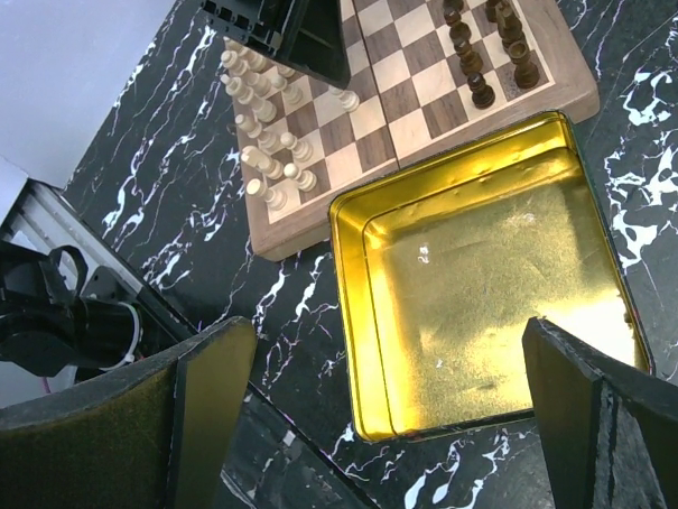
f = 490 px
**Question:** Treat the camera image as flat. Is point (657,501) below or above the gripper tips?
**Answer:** below

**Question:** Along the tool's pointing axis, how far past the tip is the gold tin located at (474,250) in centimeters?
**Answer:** 14.8 cm

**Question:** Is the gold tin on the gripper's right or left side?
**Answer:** right

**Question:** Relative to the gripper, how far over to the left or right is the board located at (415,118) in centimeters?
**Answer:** 1.4 cm to the right

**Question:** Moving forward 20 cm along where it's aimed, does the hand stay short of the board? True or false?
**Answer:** true

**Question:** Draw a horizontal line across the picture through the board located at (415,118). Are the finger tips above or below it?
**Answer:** below

